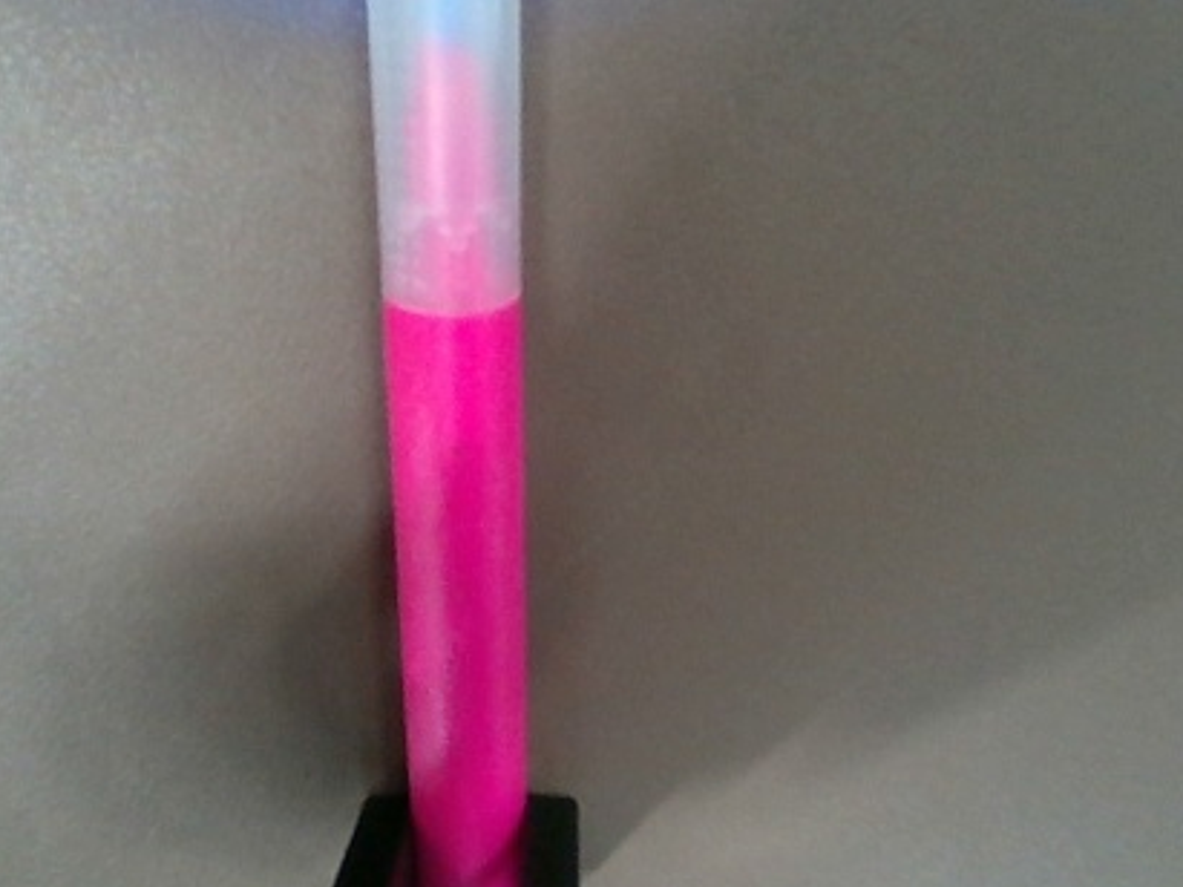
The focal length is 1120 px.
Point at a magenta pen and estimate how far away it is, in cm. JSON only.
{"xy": [441, 4], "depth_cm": 10.3}
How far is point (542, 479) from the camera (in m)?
0.14
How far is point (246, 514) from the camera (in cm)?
13.5
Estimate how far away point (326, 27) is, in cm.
11.6
